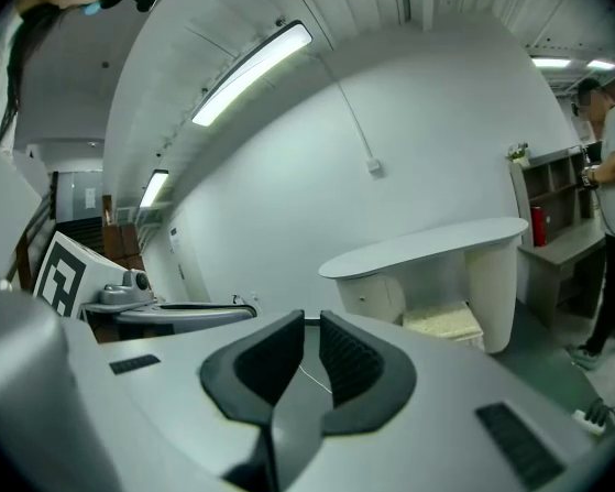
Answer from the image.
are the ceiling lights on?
Yes, the ceiling lights are lit.
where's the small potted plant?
On top of the shelf unit at right
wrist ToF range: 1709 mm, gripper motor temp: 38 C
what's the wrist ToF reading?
The wrist ToF reads 1709 mm.
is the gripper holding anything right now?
No, it's empty
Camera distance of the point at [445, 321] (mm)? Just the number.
580
